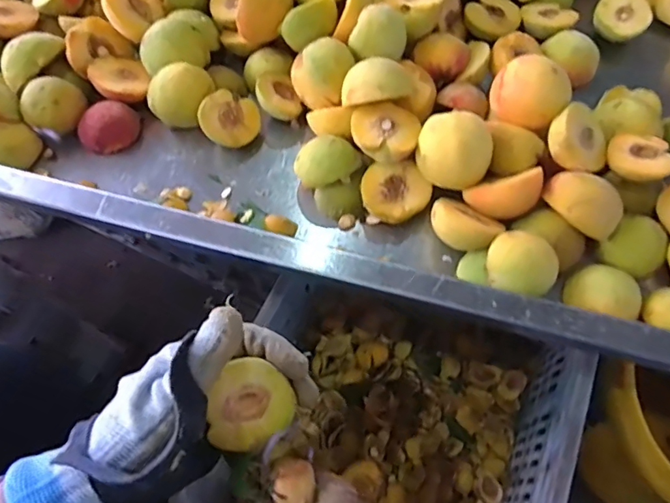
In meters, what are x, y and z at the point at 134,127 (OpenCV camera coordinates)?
(-0.208, -0.129, 0.538)

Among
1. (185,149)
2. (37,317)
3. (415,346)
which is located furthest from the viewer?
(415,346)

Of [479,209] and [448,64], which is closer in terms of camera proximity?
[479,209]

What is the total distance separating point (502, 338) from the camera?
724 mm

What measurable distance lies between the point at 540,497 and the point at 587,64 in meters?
0.46

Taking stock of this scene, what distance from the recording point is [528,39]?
53.8cm

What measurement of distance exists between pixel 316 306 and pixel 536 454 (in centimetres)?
33.3

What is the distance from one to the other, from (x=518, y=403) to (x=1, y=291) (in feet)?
2.13

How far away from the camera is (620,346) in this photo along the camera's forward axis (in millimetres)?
365

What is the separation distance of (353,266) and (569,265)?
0.641ft

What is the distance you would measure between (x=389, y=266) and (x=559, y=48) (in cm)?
34.0

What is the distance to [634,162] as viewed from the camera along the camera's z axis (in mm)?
434

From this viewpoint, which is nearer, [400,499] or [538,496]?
[538,496]

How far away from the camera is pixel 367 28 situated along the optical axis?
1.595 ft

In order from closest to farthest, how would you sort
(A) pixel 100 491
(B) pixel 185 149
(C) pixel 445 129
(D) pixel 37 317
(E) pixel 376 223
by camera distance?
(A) pixel 100 491 → (C) pixel 445 129 → (E) pixel 376 223 → (B) pixel 185 149 → (D) pixel 37 317

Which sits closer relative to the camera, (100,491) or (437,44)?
(100,491)

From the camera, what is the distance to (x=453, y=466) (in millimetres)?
639

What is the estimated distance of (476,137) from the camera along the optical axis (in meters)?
0.43

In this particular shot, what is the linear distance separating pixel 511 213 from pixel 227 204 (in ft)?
0.88

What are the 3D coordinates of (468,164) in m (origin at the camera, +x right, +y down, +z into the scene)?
(0.117, -0.076, 0.439)

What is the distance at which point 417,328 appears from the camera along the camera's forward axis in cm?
72.8

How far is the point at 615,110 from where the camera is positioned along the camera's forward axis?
47.6 centimetres

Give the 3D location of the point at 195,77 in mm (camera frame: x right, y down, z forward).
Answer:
(-140, -176, 518)
